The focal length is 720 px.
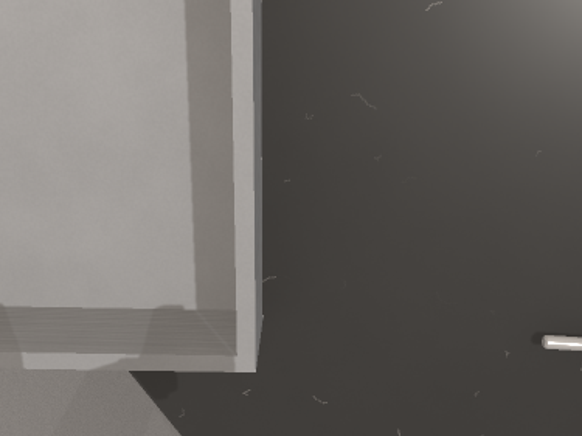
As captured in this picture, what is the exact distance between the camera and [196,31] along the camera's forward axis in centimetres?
18.7

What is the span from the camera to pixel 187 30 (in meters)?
0.187

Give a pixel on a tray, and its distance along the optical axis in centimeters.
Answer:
(33, 120), 19.5 centimeters

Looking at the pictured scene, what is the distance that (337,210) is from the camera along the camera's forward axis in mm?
204

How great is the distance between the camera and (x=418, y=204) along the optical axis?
0.203 m

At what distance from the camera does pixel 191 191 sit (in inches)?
7.86

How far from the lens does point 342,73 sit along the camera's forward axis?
19.3cm

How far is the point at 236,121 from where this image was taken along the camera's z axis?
0.165 m

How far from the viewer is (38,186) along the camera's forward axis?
20.0 centimetres
